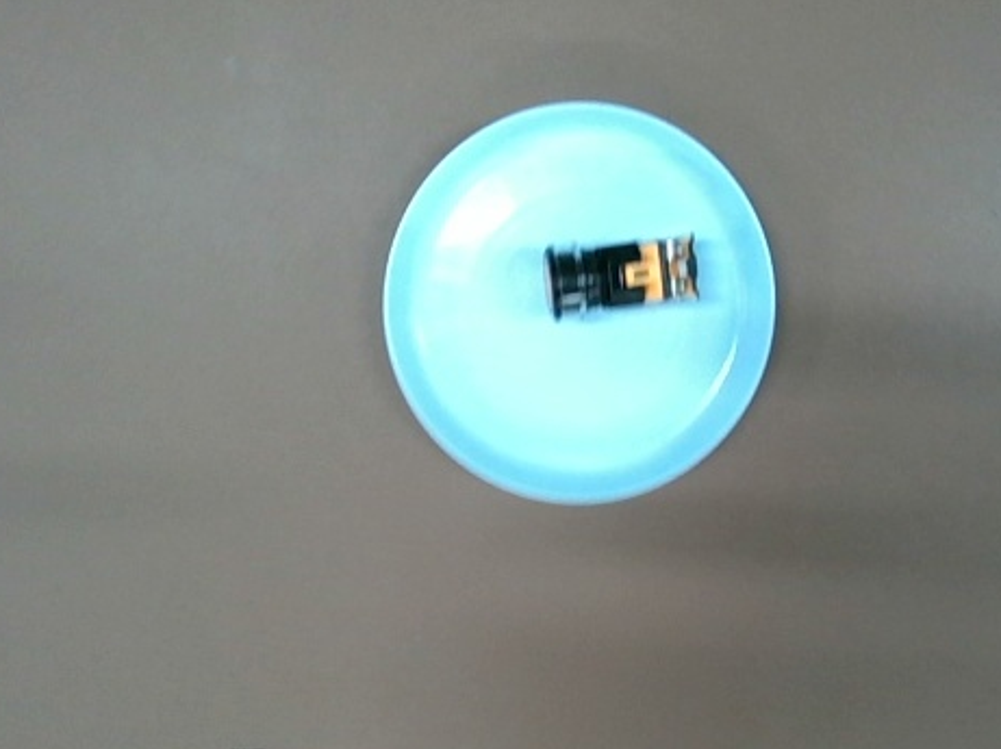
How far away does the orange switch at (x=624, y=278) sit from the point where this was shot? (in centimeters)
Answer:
Its depth is about 37.5 cm.
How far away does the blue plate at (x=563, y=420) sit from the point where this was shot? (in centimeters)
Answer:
Its depth is about 42.8 cm.
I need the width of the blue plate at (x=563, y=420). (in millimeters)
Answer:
I'd estimate 187 mm.
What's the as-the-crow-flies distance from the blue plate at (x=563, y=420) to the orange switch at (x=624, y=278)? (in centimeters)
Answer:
About 8.4 cm apart.
